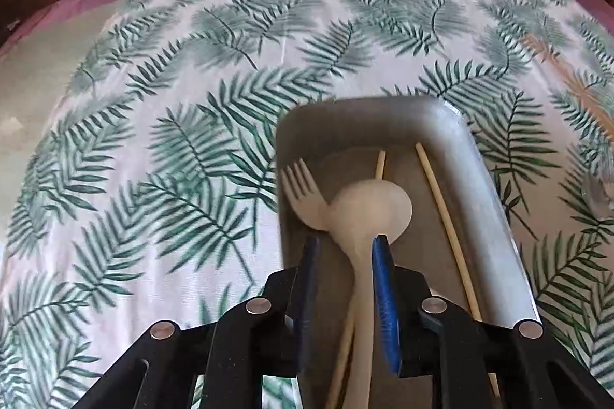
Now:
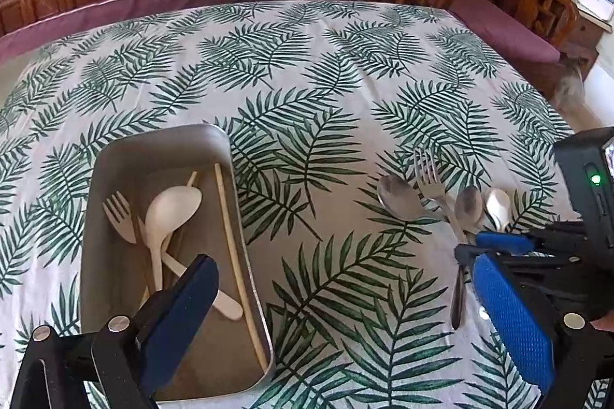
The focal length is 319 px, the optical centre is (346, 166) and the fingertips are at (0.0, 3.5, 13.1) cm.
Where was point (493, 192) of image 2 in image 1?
out of view
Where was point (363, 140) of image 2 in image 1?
[551, 129]
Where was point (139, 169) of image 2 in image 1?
[321, 144]
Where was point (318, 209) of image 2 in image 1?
[529, 205]
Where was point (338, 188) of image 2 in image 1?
[542, 182]
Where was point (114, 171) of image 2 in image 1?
[289, 143]
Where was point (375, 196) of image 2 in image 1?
[574, 193]
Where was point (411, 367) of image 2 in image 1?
[603, 368]
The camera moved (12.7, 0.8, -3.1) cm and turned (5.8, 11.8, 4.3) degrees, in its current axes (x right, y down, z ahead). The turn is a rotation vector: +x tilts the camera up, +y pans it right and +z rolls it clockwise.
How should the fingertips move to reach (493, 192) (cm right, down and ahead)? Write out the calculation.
Match in image 1: out of view, so can't triangulate
Estimated depth ≈ 30.5 cm
Right of the camera ≈ 15.2 cm
Down from the camera ≈ 2.8 cm
From the fingertips = (right, down, depth) - fingertips = (15.2, 2.8, 30.5) - (0.0, 3.5, 13.1) = (15.2, -0.7, 17.4) cm
Between the fingers? no
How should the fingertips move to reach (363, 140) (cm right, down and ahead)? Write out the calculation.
Match in image 1: (551, 129)
Lens distortion: too large to triangulate
Estimated depth ≈ 34.6 cm
Right of the camera = (x - centre x) × depth / focal length = (363 - 346) × 34.6 / 319 = 1.8 cm
Down from the camera = (y - centre y) × depth / focal length = (140 - 166) × 34.6 / 319 = -2.8 cm
From the fingertips = (right, down, depth) - fingertips = (1.8, -2.8, 34.6) - (0.0, 3.5, 13.1) = (1.8, -6.3, 21.5) cm
Between the fingers? no
